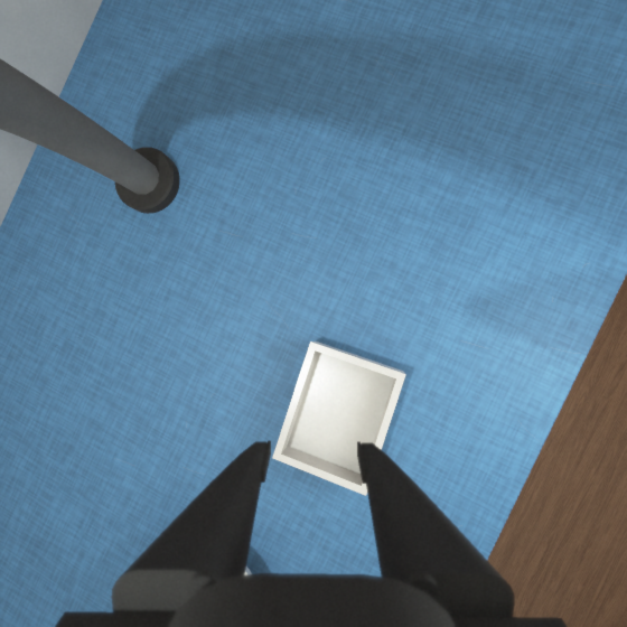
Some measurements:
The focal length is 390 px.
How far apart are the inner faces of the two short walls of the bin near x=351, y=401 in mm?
132 millimetres
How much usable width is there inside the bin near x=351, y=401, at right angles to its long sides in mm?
102 millimetres
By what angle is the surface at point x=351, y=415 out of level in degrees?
0°
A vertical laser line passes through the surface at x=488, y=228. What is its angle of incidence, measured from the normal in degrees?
0°
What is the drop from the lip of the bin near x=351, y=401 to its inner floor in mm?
33 millimetres
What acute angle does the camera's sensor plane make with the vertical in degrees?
81°
